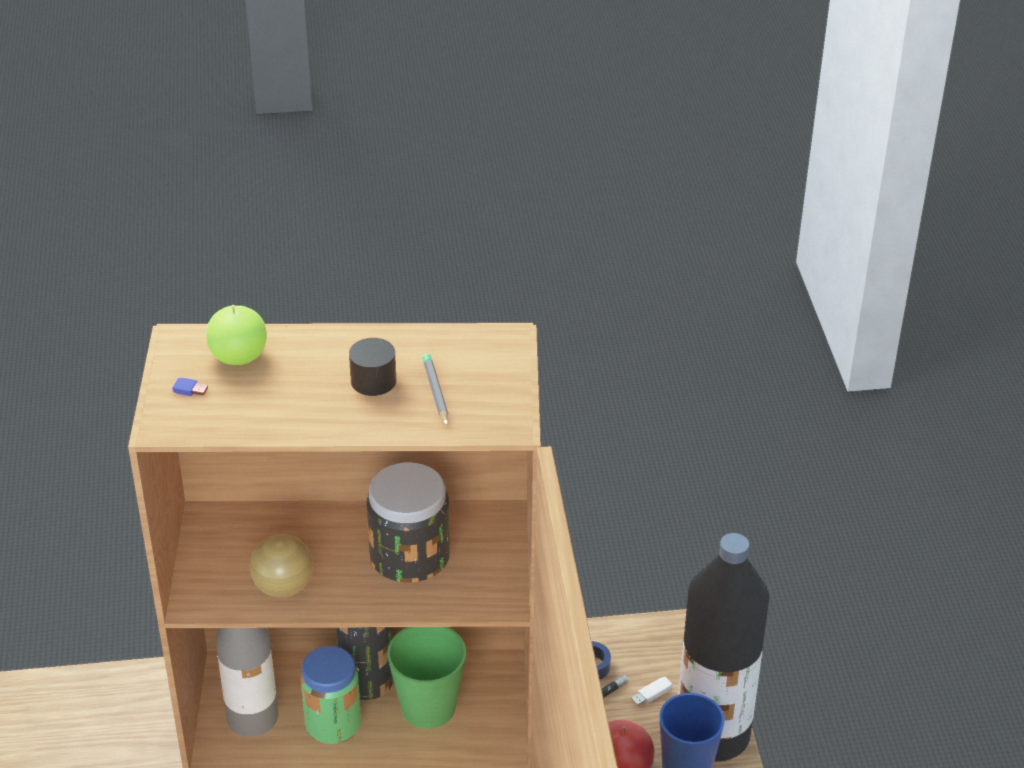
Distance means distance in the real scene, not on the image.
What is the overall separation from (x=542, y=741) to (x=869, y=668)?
1.241m

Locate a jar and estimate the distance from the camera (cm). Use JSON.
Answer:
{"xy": [408, 522], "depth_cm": 198.6}

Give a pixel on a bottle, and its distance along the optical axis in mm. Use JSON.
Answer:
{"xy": [726, 640], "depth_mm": 2056}

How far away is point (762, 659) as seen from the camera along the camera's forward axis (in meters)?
3.127

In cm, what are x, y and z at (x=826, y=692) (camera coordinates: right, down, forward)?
(50.6, 49.6, 307.5)

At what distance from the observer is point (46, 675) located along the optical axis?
228.2 centimetres

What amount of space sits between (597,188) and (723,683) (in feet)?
7.132

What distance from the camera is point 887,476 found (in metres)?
3.459

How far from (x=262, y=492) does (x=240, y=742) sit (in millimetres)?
301

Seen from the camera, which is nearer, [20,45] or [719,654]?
[719,654]

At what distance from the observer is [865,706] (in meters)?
3.053

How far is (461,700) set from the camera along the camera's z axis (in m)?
2.249

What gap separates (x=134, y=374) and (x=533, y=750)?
1771 mm

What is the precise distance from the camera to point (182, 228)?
402.1cm

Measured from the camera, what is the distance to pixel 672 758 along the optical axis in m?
2.101

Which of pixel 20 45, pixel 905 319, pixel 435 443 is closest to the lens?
pixel 435 443

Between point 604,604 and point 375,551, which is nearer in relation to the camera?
point 375,551

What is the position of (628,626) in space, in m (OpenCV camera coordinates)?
(0.143, 0.298, 2.347)

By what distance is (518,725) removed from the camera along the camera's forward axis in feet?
7.286
